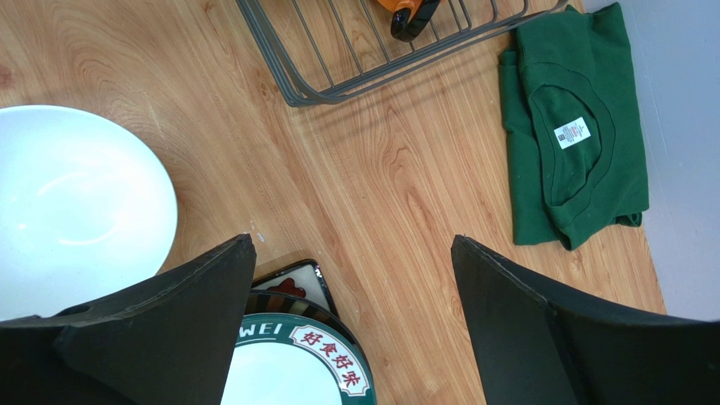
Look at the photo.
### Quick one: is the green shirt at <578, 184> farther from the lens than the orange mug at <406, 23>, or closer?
farther

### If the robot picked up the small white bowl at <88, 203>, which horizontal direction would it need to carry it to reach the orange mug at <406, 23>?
right

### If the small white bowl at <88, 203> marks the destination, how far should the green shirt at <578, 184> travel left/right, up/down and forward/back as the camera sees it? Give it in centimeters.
left by 45.0, down by 2.1 and back by 18.6

